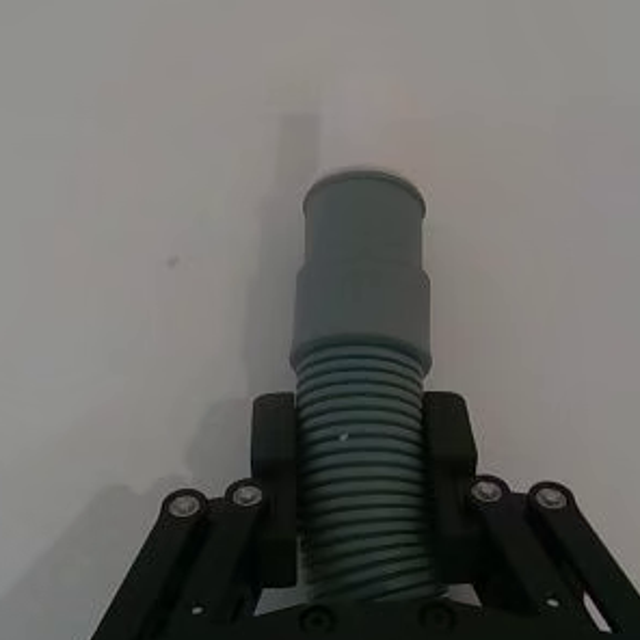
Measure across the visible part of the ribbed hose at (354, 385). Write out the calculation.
Physical size ≈ 2.3 cm
Edges: (298, 388), (423, 383)
Apparent size = √((423 - 298)² + (388 - 383)²) = 125 px
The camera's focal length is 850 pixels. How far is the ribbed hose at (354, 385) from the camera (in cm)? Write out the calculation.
Depth = focal length × physical size / apparent size = 850 × 2.3 / 125 = 15.6 cm
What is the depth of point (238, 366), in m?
0.16
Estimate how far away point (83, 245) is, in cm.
16.3
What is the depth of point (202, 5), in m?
0.19
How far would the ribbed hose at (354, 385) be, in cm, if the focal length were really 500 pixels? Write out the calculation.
Depth = focal length × physical size / apparent size = 500 × 2.3 / 125 = 9.2 cm
